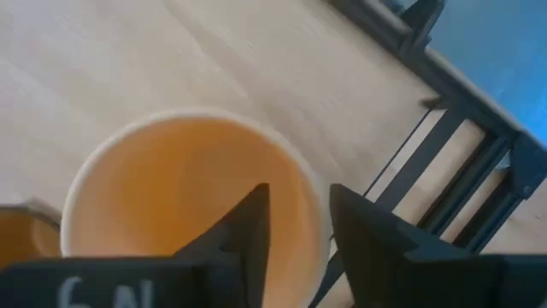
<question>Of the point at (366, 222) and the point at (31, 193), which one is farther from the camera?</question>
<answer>the point at (31, 193)</answer>
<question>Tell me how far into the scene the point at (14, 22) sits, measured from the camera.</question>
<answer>approximately 16.3 cm</answer>
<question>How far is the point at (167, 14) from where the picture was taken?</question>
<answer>approximately 17.0 cm</answer>
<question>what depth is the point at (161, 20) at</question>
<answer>approximately 17.1 cm</answer>
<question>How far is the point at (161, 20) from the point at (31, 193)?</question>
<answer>approximately 13.9 cm</answer>
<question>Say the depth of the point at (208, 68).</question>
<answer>approximately 17.8 cm</answer>
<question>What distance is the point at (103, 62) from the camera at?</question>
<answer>approximately 17.1 cm</answer>
